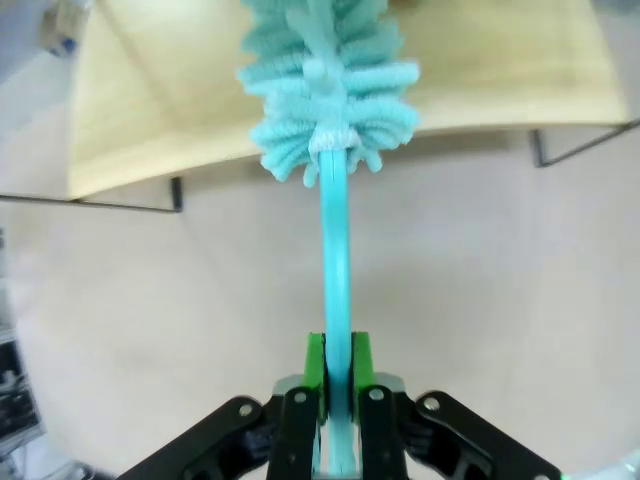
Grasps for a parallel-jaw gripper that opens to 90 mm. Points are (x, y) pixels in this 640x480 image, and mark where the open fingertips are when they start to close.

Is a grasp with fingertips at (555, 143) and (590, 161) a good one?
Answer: No

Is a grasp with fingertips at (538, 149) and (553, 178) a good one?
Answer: No

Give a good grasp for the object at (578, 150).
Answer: [[580, 134], [600, 155]]

